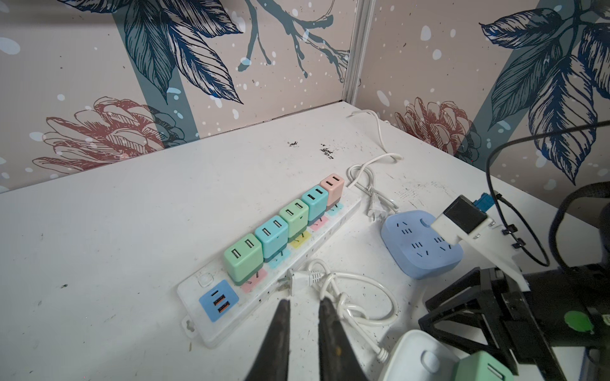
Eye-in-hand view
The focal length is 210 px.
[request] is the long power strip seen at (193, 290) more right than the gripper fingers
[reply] nope
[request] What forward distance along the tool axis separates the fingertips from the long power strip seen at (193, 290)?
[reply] 11.6 centimetres forward.
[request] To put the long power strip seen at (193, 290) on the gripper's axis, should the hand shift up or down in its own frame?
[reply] Down.
